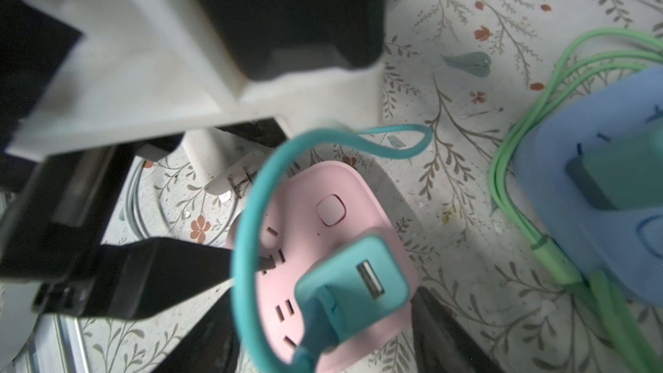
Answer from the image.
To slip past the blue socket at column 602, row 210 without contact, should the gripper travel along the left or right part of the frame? Left
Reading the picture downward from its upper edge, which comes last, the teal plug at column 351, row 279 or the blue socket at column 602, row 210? The teal plug
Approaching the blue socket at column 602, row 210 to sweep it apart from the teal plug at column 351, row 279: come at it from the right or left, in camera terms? Left
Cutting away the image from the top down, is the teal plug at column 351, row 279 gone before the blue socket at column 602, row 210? No
